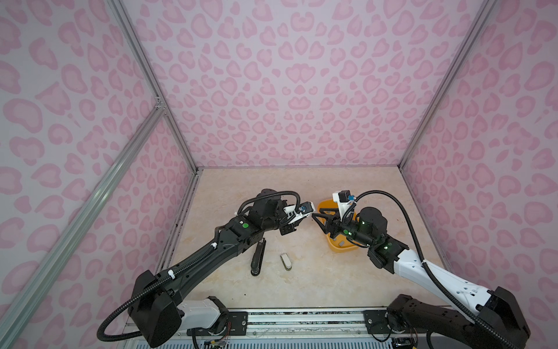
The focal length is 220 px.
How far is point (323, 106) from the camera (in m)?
1.00
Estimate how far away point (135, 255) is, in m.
0.81
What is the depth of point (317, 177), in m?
1.19
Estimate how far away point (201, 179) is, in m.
1.20
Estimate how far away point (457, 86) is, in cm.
86.8
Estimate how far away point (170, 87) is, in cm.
92.1
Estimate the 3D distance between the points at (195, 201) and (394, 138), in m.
1.07
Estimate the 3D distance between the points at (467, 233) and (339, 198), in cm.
58.9
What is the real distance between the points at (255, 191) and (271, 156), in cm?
22.3
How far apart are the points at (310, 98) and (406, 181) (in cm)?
72.0
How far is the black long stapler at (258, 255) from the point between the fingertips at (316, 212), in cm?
30.8
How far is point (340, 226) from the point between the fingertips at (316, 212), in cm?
10.9
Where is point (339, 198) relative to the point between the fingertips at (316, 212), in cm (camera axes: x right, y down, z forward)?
6.0, -5.3, -8.9
